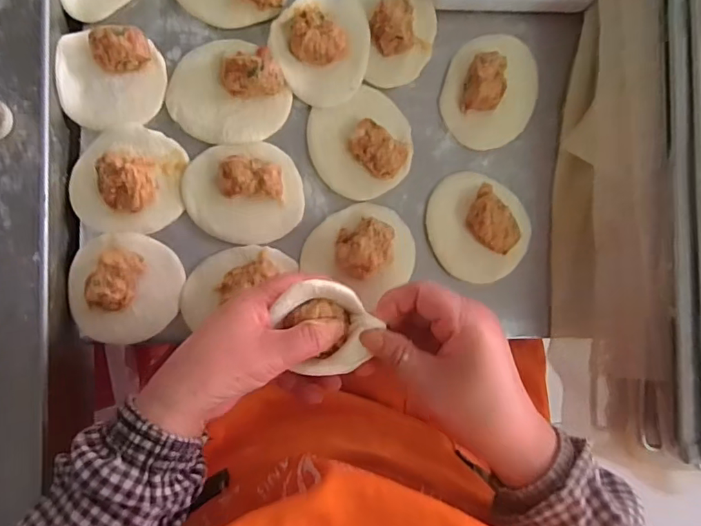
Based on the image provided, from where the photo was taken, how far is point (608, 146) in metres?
0.440

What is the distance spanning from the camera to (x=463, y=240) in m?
0.459

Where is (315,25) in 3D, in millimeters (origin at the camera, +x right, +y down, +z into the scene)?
(-29, -192, 429)

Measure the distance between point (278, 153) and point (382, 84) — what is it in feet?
0.359

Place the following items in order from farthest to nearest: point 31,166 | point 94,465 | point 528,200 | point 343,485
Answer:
point 528,200 > point 31,166 > point 343,485 > point 94,465

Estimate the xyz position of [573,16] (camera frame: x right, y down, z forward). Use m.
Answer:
(0.199, -0.221, 0.485)

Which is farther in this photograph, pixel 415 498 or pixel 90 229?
pixel 90 229

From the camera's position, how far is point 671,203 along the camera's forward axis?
398mm

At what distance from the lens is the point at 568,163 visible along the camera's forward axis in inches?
18.41

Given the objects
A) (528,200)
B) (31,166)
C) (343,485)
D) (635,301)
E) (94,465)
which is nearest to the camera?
(94,465)

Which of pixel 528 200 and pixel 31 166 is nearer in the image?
pixel 31 166

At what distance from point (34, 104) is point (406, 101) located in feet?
0.986

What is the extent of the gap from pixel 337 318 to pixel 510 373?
0.112 m

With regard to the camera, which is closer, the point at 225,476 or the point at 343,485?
the point at 343,485

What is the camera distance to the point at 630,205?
42.7 cm

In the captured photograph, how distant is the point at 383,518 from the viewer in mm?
288

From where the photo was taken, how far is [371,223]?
42.6cm

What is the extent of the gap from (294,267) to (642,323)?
0.277m

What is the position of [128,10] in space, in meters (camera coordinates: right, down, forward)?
(-0.187, -0.212, 0.439)

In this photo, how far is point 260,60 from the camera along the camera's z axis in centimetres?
41.9

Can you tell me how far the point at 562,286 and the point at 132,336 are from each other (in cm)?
36.7

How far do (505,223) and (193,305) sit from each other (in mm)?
263

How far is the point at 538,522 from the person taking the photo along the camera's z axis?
31.2cm
